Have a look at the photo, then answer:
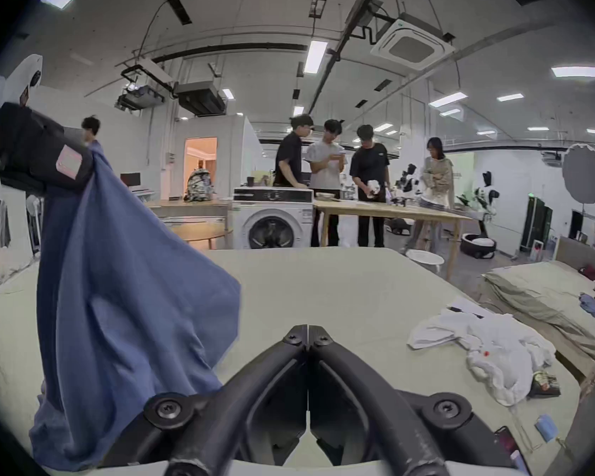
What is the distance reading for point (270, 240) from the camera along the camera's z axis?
1.52 meters

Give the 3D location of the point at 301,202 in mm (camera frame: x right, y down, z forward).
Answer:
(27, -258, 1434)

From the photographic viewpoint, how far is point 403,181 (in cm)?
388.6

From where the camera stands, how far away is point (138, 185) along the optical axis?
438.2 centimetres

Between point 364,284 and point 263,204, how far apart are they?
97.2 centimetres

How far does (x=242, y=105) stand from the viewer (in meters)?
7.38

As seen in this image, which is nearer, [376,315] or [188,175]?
[376,315]

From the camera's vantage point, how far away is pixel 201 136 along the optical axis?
546.0cm

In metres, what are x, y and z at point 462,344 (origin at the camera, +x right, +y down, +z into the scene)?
(0.375, 0.246, 0.311)

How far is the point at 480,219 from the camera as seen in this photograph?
258.8 centimetres

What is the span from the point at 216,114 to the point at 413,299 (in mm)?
7001

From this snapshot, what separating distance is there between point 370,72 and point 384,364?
311.78 inches

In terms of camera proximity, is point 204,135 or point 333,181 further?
point 204,135

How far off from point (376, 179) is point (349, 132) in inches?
299.56

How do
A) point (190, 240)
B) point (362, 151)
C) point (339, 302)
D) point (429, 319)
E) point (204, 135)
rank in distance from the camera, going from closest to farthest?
point (429, 319), point (339, 302), point (190, 240), point (362, 151), point (204, 135)

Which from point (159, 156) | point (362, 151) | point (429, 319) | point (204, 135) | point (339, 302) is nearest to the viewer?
point (429, 319)

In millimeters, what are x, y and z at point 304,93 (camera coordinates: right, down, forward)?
(251, -6237, 7283)

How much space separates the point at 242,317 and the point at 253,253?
470 mm

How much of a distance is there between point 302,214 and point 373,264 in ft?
2.50

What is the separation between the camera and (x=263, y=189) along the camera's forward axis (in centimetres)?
138.3

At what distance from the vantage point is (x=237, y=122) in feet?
18.10

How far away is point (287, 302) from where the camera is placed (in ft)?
1.76

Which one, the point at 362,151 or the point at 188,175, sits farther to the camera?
the point at 188,175
